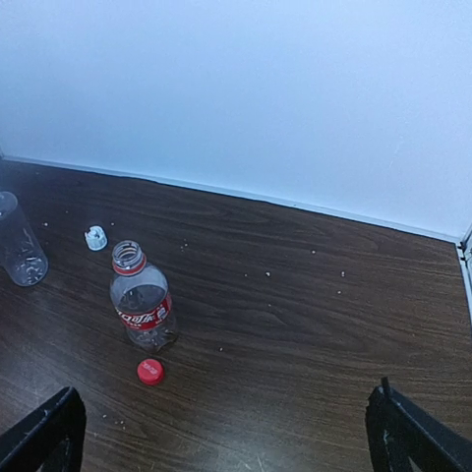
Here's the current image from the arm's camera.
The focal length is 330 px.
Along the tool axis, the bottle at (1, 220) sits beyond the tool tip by 28.7 centimetres.
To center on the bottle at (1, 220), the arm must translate left.
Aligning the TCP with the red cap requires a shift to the left.
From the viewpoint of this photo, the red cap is 35.8 centimetres away.
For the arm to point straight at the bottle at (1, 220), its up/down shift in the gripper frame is 4.7 centimetres down.
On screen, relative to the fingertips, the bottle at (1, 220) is higher.
